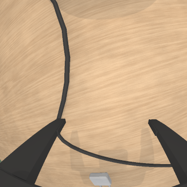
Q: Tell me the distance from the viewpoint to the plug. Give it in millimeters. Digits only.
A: 155
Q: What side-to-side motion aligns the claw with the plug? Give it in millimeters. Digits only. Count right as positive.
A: -12
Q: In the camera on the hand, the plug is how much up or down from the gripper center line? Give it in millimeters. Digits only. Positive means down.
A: 133
